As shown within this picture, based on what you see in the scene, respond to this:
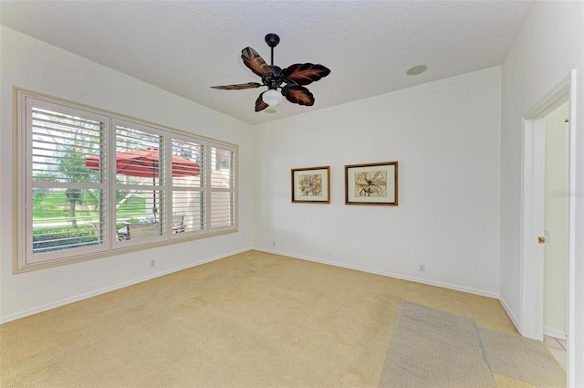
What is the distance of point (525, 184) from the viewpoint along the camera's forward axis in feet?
7.00

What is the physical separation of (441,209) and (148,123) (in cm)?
463

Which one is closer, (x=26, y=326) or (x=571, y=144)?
(x=571, y=144)

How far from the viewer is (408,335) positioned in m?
2.14

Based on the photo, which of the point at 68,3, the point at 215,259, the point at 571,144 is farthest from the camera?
the point at 215,259

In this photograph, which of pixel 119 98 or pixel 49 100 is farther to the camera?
pixel 119 98

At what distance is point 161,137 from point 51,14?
5.85 ft

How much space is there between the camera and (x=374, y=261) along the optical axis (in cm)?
383

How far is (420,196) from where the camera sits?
135 inches

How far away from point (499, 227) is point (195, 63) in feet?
14.6

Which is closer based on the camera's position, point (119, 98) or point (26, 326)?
point (26, 326)

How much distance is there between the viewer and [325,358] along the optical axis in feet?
6.07

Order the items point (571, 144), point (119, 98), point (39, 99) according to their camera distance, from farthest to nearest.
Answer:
point (119, 98), point (39, 99), point (571, 144)

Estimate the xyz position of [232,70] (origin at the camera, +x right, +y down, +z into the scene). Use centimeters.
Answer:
(-80, -165, 304)

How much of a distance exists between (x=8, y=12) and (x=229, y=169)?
3.38 m

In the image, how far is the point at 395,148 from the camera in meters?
3.63

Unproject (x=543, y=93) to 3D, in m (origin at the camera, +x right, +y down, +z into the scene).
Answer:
(2.01, -0.80, 1.81)

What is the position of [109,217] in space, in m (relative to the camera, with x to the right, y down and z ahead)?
(-2.52, 0.33, 3.13)

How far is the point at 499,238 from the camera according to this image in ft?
9.53

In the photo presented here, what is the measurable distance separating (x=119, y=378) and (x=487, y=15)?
169 inches

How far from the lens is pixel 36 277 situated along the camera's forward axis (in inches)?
101

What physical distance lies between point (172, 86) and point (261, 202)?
2858 millimetres

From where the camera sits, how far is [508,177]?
2584mm
